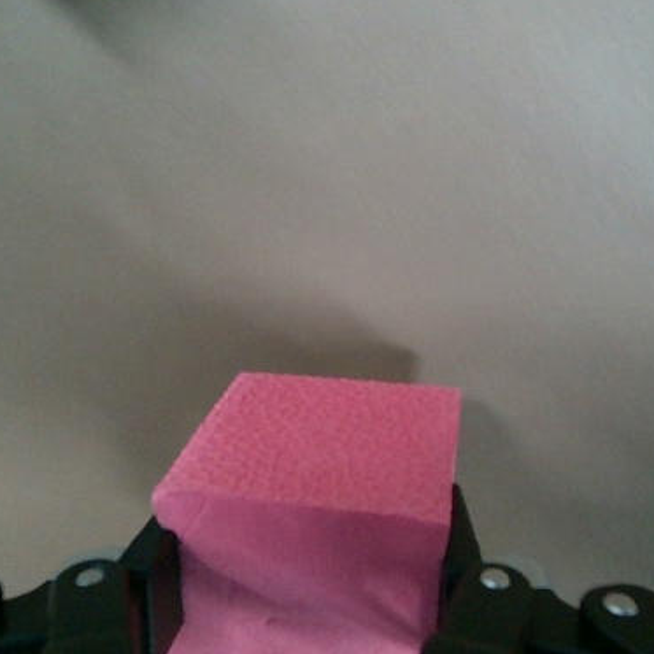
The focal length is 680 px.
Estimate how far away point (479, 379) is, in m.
0.20
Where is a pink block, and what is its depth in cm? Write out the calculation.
Location: (305, 498)
Opposite edges: (179, 534), (446, 534)
Span in pixels = 446 - 179 = 267 px
Physical span ≈ 5.2 cm
Depth = focal length * physical span / span in pixels = 680 * 5.2 / 267 = 13.2 cm
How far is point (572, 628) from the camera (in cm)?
11.0
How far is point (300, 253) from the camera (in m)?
0.19
